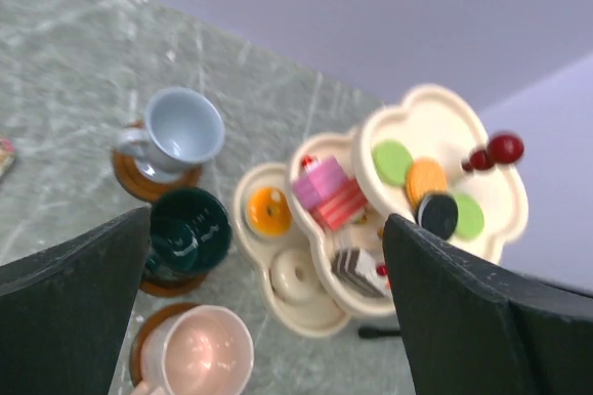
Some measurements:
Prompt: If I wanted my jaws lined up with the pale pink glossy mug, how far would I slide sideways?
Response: 8.1 centimetres left

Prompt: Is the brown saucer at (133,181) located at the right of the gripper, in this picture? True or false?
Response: false

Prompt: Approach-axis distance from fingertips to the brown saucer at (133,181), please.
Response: ~20.5 centimetres

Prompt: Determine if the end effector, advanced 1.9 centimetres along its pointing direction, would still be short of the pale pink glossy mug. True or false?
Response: true

